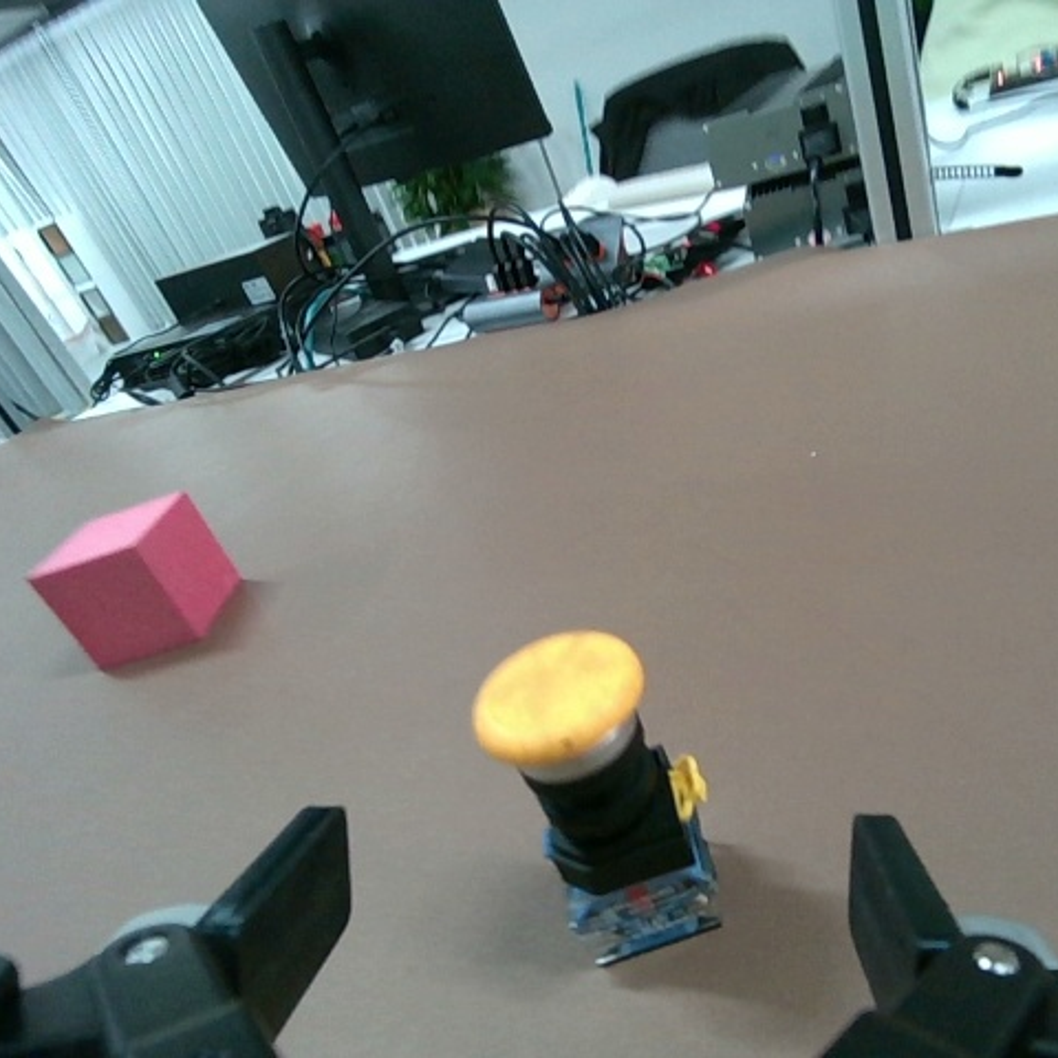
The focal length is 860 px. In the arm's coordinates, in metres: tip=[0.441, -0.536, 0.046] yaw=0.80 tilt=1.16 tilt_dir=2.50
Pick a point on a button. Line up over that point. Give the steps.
Button: pixel (594, 794)
Going straight down, the gripper lands at: (682, 1022)
Offset right in the picture ≈ -0.003 m
Offset up in the picture ≈ 0.019 m
Picture right, in the arm's axes = (cos(yaw), sin(yaw)) = (cos(0.80), sin(0.80)) = (0.697, 0.717)
Picture up, in the arm's axes = (-sin(yaw), cos(yaw)) = (-0.717, 0.697)
Move = offset right × picture right + offset up × picture up = -0.003 × (0.697, 0.717) + 0.019 × (-0.717, 0.697) = (-0.016, 0.011) m
Target = tip + move = (0.441, -0.536) + (-0.016, 0.011) = (0.425, -0.525) m
Distance to move = √((-0.016)² + 0.011²) = 0.019 m
Lined up before moving (within 0.02 m)? 0.019 < 0.02, so yes
